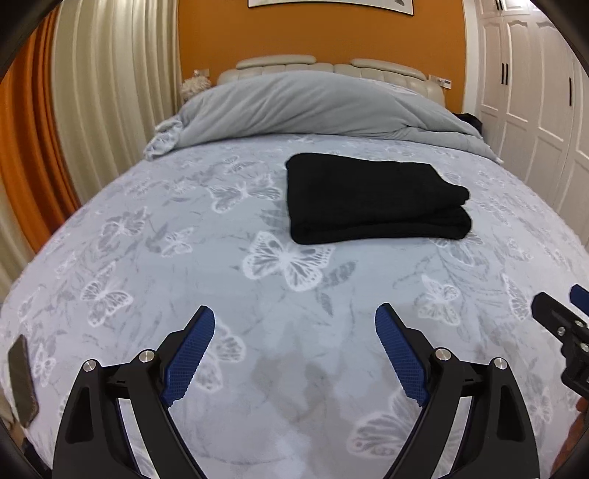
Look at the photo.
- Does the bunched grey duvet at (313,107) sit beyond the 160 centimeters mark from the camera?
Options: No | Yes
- No
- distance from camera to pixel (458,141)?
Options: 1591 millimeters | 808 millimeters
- 808 millimeters
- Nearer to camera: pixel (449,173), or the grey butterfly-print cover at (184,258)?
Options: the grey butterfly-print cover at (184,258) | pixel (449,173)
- the grey butterfly-print cover at (184,258)
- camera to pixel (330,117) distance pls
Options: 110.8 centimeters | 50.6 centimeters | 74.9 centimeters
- 74.9 centimeters
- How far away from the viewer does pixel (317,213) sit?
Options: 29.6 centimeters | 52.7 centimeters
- 29.6 centimeters
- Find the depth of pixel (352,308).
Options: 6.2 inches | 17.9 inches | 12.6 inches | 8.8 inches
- 8.8 inches
